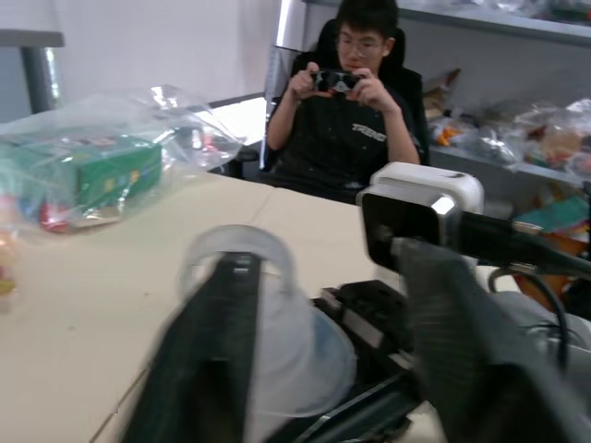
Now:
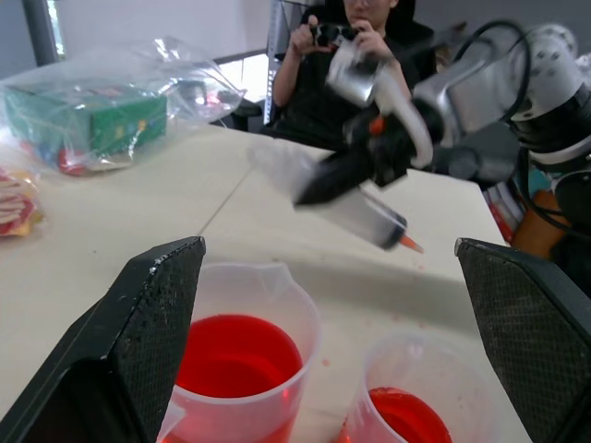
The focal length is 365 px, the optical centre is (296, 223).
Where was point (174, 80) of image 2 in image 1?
[172, 130]
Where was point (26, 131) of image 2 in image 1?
[6, 184]
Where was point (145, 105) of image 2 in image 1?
[138, 156]
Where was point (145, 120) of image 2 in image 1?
[138, 171]
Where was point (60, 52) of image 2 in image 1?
[55, 98]
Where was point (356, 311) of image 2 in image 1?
hidden
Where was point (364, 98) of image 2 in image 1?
moved
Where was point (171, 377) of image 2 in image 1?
on the gripper
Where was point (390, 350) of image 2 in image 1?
out of view
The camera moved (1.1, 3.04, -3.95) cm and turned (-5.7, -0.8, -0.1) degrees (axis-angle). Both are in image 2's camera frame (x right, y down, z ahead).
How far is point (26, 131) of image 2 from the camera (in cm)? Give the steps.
In image 1: (6, 184)
Lens distortion: small
Corrected for the turn = (6, 184) rotated by (5.7, 0.8, 0.1) degrees = (10, 147)
Parallax in x = 10 - 26 = -16 px
Pixels from centre = 10 - 296 = -286 px
Depth = (focal length · move right - pixels from centre · move ahead) / parallax = (365 · 1.1 - (-286) · (-3.95)) / (-16) = (401.5 - 1129.7) / (-16) = -728.2 / (-16) = 45.5 cm
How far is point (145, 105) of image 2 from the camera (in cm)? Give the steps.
In image 1: (138, 156)
Lens distortion: small
Corrected for the turn = (138, 156) rotated by (5.7, 0.8, 0.1) degrees = (141, 118)
Parallax in y = 118 - 105 = 13 px
Pixels from centre = 118 - 223 = -105 px
Depth = (focal length · move down - pixels from centre · move ahead) / parallax = (365 · 3.04 - (-105) · (-3.95)) / 13 = (1109.6 - 414.75) / 13 = 694.85 / 13 = 53.5 cm
